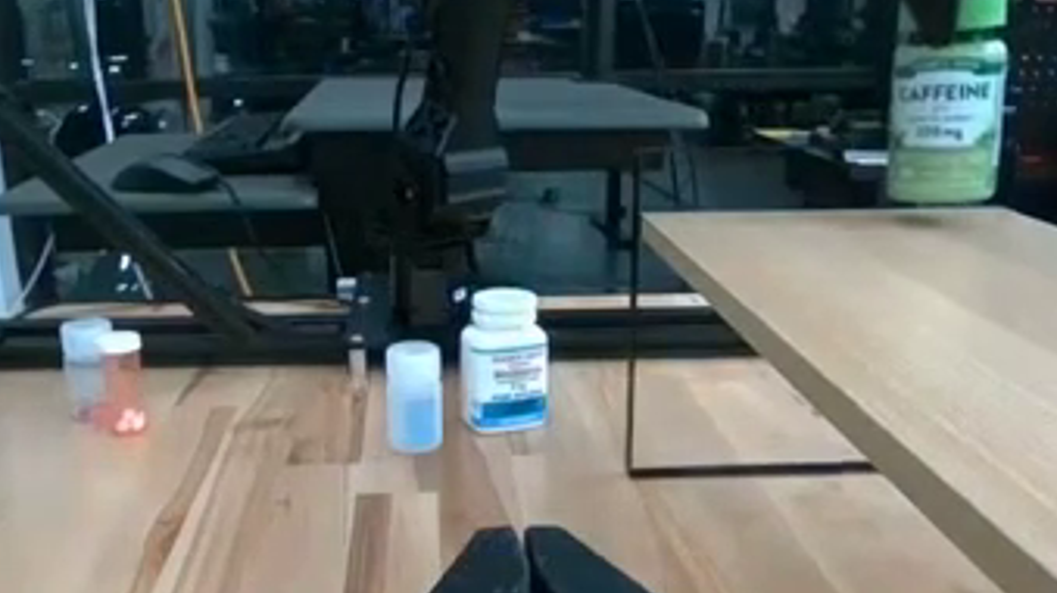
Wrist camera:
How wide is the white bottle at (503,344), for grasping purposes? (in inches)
roughly 2.0 in
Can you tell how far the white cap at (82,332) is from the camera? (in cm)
It's about 63.4 cm away.
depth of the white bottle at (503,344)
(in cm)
Roughly 60.4 cm from the viewpoint.
